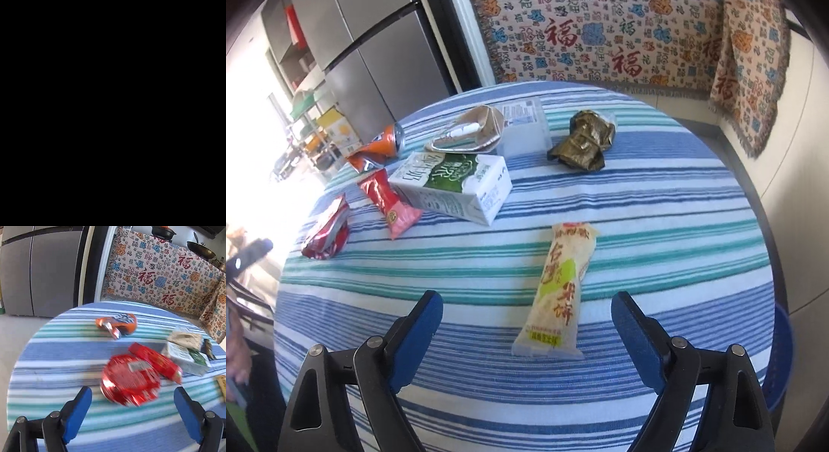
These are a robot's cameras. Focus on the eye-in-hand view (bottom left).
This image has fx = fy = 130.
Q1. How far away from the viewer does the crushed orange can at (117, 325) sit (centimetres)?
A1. 25.8

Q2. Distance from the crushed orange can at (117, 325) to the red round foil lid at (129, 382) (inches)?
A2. 5.1

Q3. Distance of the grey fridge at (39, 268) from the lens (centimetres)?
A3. 65.0

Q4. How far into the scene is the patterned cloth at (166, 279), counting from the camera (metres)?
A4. 0.886

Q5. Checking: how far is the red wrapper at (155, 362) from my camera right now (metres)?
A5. 0.254

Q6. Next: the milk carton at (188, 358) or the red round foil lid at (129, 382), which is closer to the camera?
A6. red round foil lid

